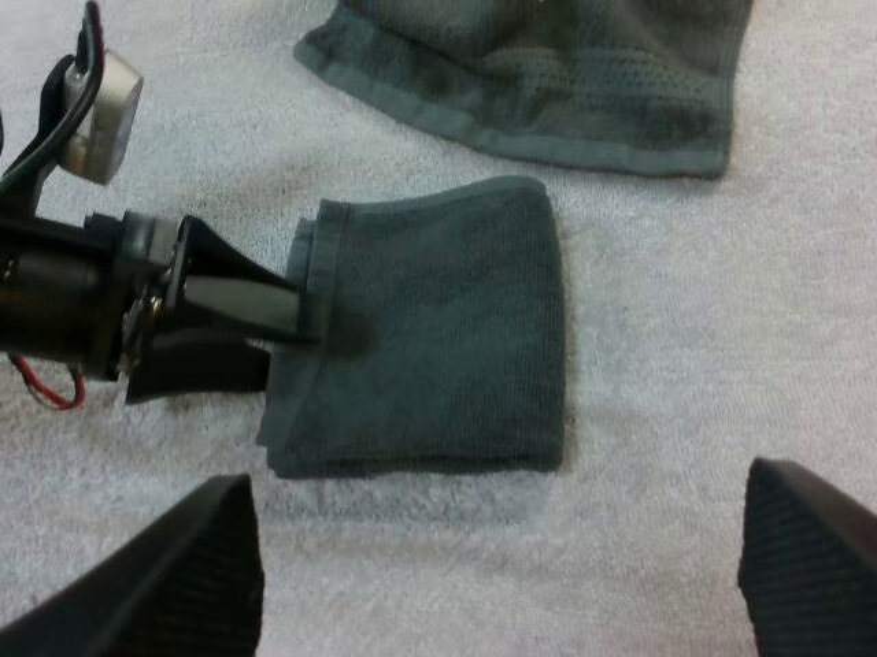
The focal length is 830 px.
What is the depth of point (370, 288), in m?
0.43
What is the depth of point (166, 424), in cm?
43.7
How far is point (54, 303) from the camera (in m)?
0.35
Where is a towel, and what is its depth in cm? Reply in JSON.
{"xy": [613, 85], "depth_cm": 43.1}
